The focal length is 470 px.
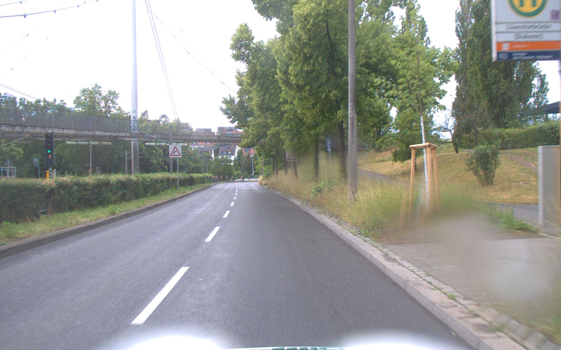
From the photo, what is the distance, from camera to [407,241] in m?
9.65

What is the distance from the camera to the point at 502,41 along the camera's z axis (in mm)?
4912

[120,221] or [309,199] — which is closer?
[120,221]

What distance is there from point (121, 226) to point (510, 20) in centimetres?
1132

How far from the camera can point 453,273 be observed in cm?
656

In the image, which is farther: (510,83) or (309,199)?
(510,83)

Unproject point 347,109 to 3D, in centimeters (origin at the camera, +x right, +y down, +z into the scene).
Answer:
(241, -231, 1807)

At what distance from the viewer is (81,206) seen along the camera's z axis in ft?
59.1

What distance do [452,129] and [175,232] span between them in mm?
29539

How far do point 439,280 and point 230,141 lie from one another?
166 feet

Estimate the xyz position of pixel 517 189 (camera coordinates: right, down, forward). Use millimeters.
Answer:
(9740, 695, 19749)

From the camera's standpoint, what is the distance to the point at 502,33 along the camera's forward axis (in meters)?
4.91

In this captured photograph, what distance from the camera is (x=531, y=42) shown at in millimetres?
4908

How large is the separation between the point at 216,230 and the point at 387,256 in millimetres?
5928

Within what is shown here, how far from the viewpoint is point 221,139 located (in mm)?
53209

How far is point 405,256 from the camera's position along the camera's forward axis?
26.0 feet

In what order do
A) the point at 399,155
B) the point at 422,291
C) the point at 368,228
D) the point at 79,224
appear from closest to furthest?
the point at 422,291 → the point at 368,228 → the point at 79,224 → the point at 399,155

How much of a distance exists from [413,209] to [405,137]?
2188 centimetres

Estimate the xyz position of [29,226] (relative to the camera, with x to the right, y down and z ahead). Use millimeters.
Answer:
(-6306, 1276, 11654)

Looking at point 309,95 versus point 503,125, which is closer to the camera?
point 309,95

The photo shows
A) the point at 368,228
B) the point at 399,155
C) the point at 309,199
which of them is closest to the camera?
the point at 368,228

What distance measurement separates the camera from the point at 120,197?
22898 mm

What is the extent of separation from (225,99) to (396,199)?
106ft
